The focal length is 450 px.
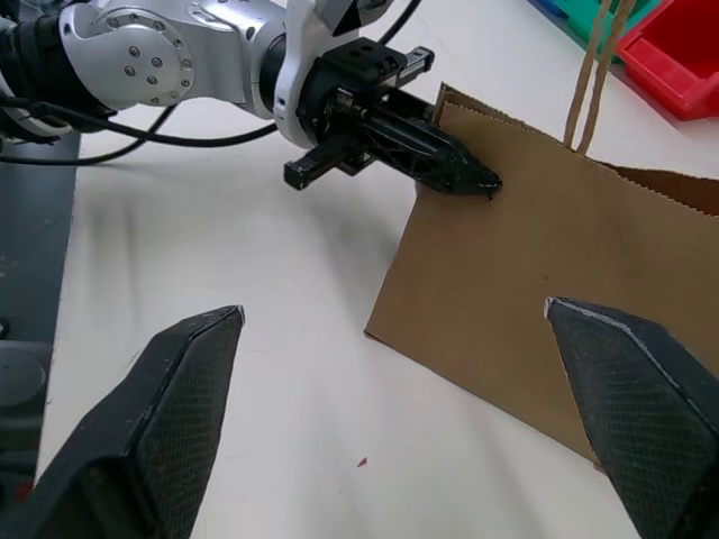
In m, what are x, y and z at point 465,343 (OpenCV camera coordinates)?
(0.064, 0.043, 0.253)

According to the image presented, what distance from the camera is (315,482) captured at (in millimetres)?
233

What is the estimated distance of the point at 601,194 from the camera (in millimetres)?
184

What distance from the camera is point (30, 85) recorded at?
0.245 metres

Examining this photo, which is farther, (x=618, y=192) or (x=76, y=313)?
(x=76, y=313)

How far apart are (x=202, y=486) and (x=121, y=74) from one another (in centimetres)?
23.7

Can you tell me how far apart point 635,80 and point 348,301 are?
0.539m

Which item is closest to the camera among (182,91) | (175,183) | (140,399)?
(140,399)

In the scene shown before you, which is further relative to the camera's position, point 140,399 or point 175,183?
point 175,183

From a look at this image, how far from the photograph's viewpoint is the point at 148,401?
0.204 feet

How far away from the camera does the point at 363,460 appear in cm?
24.4

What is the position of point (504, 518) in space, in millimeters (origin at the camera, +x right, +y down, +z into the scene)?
(82, 136, 237)

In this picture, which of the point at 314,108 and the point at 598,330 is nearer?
the point at 598,330

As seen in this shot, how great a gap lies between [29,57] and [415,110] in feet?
0.687

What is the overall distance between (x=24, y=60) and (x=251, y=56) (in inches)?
4.91

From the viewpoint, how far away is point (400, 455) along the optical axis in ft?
0.816

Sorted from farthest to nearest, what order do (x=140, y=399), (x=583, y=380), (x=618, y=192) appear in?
1. (x=618, y=192)
2. (x=583, y=380)
3. (x=140, y=399)

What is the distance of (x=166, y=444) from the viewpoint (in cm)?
6.4

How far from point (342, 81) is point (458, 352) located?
0.161 metres

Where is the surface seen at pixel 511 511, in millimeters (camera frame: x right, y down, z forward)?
(87, 134, 239)

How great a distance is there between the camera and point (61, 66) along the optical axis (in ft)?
0.783

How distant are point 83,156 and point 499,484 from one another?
37.8 centimetres

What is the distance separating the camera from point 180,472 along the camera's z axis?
0.222ft
